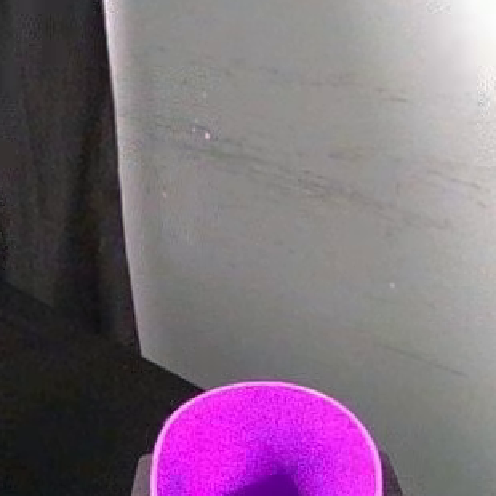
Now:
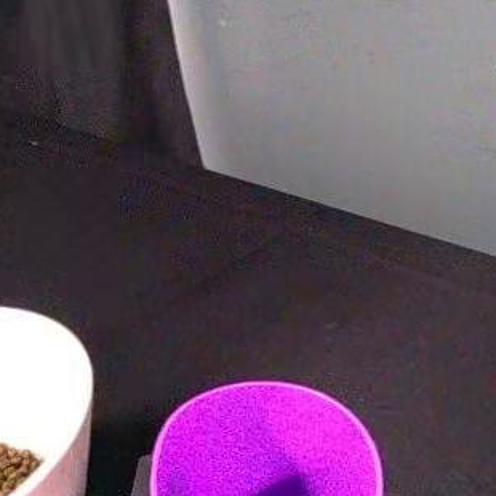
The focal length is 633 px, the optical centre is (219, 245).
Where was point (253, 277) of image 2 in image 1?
hidden
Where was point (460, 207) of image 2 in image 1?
[356, 385]
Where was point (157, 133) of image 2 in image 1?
[97, 287]
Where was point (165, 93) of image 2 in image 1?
[108, 254]
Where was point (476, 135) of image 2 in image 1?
[372, 332]
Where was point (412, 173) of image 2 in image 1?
[318, 351]
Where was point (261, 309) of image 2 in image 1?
out of view
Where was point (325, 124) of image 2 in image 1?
[248, 297]
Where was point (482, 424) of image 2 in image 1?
out of view
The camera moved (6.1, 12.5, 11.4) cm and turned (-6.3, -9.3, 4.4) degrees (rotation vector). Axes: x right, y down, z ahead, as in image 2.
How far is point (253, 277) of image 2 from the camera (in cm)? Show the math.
Same point in image 1: hidden, so can't triangulate
Depth: about 41.2 cm
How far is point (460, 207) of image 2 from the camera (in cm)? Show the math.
Same point in image 1: (356, 385)
Lens distortion: small
With the camera's turn undone = (356, 385) rotated by (6.3, 9.3, -4.4) degrees = (473, 303)
Disparity in y = 303 - 207 = 96 px
Pixels from centre = 303 - 245 = 58 px
Depth = (focal length * move down - pixels from centre * move ahead) / disparity = (633 * 12.5 - 58 * 11.4) / 96 = (7912.5 - 661.2) / 96 = 7251.3 / 96 = 75.5 cm
